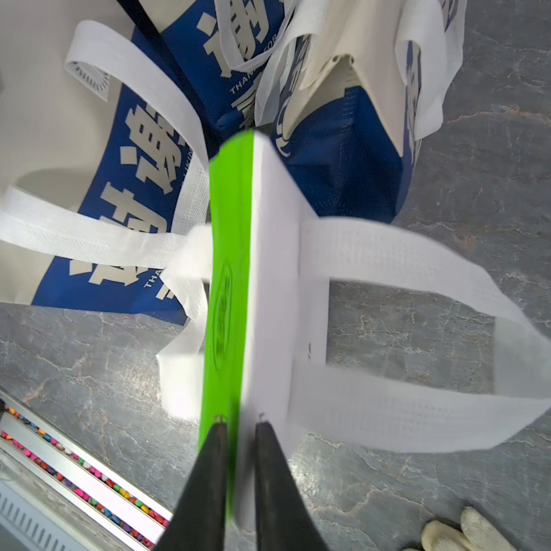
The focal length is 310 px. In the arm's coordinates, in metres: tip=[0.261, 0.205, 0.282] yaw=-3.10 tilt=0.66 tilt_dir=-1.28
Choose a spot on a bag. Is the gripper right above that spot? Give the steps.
Bag: pixel (365, 62)
Where the gripper would land: (239, 444)
Error right in the picture ≈ 0.049 m
Error up in the picture ≈ 0.134 m
Picture right, in the arm's axes = (cos(yaw), sin(yaw)) = (cos(-3.10), sin(-3.10)) = (-0.999, -0.042)
Picture up, in the arm's axes = (-sin(yaw), cos(yaw)) = (0.042, -0.999)
Move = error right × picture right + error up × picture up = 0.049 × (-0.999, -0.042) + 0.134 × (0.042, -0.999) = (-0.043, -0.136) m
Target = tip + move = (0.261, 0.205) + (-0.043, -0.136) = (0.218, 0.069) m
Distance to move = √((-0.043)² + (-0.136)²) = 0.143 m
Lined up (within 0.02 m)? 0.143 ≥ 0.02, so no
